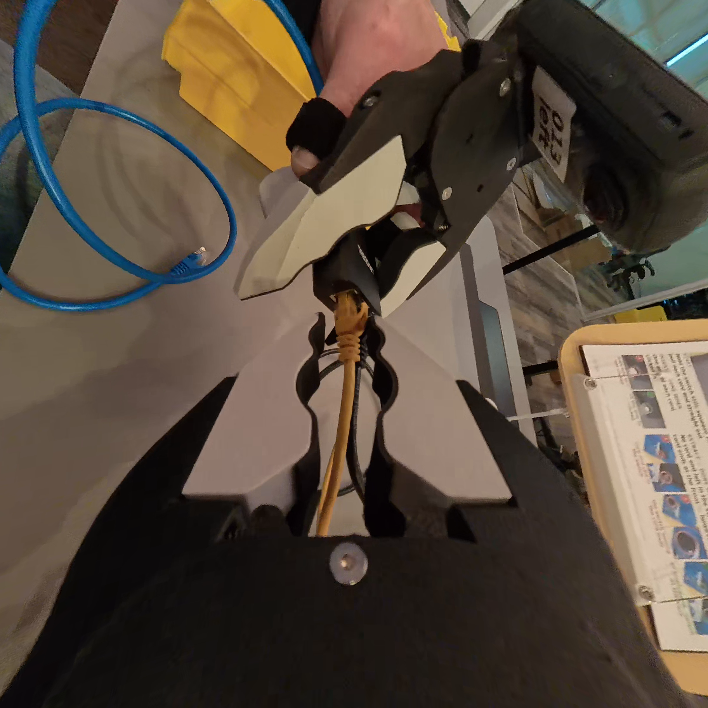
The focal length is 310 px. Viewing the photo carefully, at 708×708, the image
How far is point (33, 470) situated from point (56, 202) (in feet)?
0.53

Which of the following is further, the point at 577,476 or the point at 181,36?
the point at 577,476

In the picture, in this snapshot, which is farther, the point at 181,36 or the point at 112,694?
the point at 181,36

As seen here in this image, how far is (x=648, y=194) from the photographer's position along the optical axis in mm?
95

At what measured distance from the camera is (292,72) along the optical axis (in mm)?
427

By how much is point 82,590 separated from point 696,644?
0.47 metres

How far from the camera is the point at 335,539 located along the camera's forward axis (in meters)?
0.05

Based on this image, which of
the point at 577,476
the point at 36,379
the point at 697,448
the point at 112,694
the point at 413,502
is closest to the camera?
the point at 112,694

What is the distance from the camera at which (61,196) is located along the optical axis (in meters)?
0.14

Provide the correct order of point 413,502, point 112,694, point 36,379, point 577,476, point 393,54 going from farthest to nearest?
point 577,476 → point 36,379 → point 393,54 → point 413,502 → point 112,694

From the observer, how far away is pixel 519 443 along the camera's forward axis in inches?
3.00

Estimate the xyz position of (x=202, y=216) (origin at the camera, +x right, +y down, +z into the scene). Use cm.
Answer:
(-14.8, -13.4, 30.1)

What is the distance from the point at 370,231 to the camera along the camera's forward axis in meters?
0.20

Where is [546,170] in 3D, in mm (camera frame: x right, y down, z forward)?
(2681, -2542, 4371)

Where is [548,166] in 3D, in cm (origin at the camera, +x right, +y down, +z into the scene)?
(278.0, -268.2, 449.6)

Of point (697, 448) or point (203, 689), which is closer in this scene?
point (203, 689)

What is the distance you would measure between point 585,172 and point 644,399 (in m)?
0.35

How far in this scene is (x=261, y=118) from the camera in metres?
0.32

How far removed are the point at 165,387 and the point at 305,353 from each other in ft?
0.64

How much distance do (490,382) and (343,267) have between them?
513 millimetres

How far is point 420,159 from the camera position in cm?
14.0

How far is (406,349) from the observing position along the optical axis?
10.9 centimetres

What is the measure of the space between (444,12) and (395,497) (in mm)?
1574
